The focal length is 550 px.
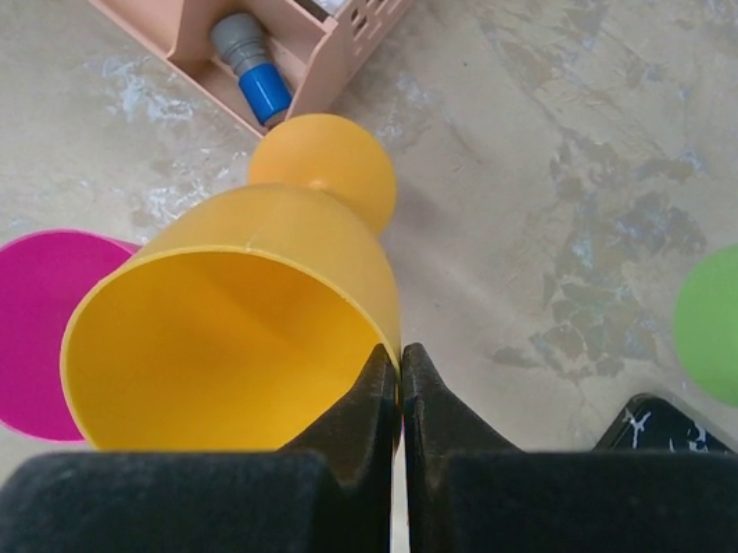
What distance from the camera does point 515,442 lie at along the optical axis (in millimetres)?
373

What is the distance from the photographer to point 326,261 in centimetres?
12.2

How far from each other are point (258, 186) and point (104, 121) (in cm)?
28.2

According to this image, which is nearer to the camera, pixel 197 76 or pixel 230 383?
pixel 230 383

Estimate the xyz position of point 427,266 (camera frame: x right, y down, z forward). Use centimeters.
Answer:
(4.1, -0.7, 37.6)

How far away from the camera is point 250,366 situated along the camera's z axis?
0.187m

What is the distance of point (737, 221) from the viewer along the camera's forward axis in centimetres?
37.2

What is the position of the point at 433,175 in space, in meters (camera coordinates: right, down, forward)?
(0.045, -0.070, 0.376)

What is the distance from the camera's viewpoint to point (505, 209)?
1.230ft

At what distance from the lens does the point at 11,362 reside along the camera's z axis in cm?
22.6

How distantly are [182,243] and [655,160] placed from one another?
0.358 meters

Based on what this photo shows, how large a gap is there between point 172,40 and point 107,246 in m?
0.190

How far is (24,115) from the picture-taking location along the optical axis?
382mm

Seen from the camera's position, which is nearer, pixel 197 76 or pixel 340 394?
pixel 340 394

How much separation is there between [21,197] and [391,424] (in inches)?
15.16

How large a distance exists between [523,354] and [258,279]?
24.1 centimetres

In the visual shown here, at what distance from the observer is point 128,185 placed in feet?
1.246

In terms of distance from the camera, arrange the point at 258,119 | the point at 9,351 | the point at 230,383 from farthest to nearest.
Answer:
the point at 258,119 → the point at 9,351 → the point at 230,383

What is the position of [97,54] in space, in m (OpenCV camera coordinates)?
(-0.183, -0.150, 0.381)

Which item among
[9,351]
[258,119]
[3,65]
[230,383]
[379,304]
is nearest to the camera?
[379,304]

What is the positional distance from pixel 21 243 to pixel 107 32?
23.0 cm

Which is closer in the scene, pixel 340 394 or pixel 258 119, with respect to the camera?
pixel 340 394

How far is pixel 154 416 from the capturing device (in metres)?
0.155
